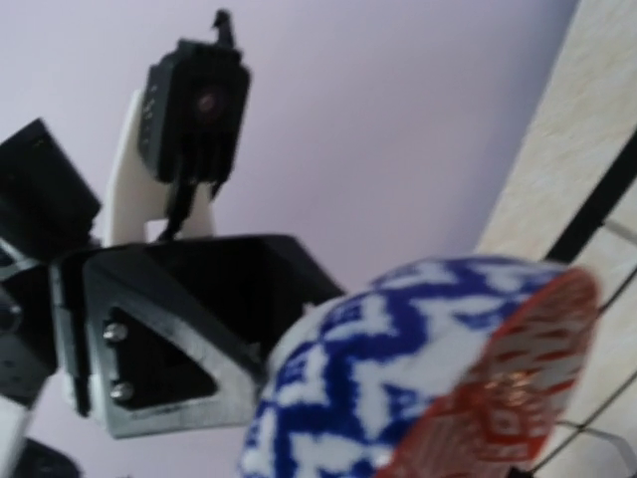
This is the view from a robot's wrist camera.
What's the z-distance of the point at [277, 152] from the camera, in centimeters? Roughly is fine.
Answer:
61 centimeters.
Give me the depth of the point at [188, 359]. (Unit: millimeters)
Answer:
Looks like 193 millimeters.
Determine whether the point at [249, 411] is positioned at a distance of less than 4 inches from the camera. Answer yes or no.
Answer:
no
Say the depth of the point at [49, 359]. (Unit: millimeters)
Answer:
Roughly 262 millimeters from the viewpoint.
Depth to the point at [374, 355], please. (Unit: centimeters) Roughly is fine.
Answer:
The depth is 9 centimeters.
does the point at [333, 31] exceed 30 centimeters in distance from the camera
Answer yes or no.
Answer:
yes
